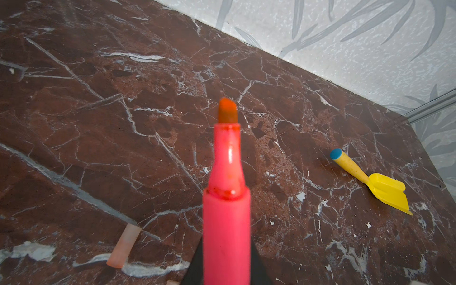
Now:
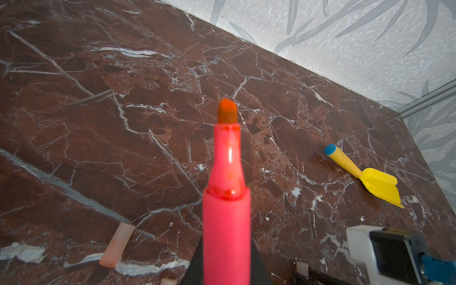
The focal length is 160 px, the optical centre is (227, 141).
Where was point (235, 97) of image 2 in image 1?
[240, 101]
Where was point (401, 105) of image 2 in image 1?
[409, 109]
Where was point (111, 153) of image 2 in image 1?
[120, 155]
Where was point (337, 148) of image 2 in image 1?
[343, 153]
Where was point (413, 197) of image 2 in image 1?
[422, 204]
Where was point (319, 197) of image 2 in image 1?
[324, 202]
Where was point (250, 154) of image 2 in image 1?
[255, 158]
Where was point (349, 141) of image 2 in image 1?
[354, 145]
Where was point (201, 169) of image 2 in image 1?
[207, 172]
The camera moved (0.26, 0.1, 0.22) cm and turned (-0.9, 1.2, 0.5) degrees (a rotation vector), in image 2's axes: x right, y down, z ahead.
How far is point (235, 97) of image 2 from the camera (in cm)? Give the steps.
Match in image 1: (240, 101)
Lens distortion: small
Corrected for the turn = (240, 101) rotated by (0.9, -1.2, -0.5) degrees = (236, 98)
Disparity in x = 236 - 235 = 1 px, too small to triangulate
Depth ≈ 33.0 cm
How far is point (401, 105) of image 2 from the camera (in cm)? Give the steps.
Match in image 1: (409, 109)
Lens distortion: small
Corrected for the turn = (409, 109) rotated by (0.9, -1.2, -0.5) degrees = (402, 106)
Disparity in x = 402 - 401 = 1 px, too small to triangulate
Depth ≈ 64.1 cm
